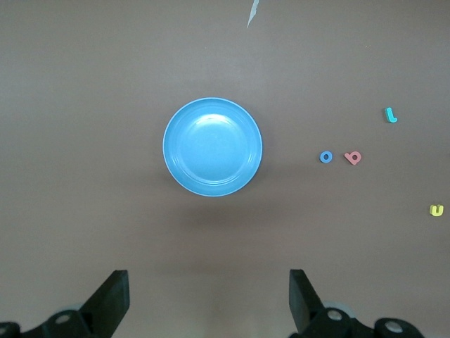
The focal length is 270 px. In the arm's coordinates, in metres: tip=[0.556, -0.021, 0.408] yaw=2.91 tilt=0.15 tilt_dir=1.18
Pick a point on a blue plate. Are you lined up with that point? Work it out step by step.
Blue plate: at (211, 142)
Going straight down, the gripper lands at: (226, 156)
Offset right in the picture ≈ -0.029 m
Offset up in the picture ≈ 0.029 m
Picture right, in the arm's axes = (cos(yaw), sin(yaw)) = (cos(2.91), sin(2.91)) = (-0.973, 0.230)
Picture up, in the arm's axes = (-sin(yaw), cos(yaw)) = (-0.230, -0.973)
Move = offset right × picture right + offset up × picture up = -0.029 × (-0.973, 0.230) + 0.029 × (-0.230, -0.973) = (0.022, -0.035) m
New position = tip + move = (0.556, -0.021) + (0.022, -0.035) = (0.578, -0.056) m
Length of the move = √(0.022² + (-0.035)²) = 0.041 m
Lined up (within 0.02 m)? 0.041 ≥ 0.02, so no
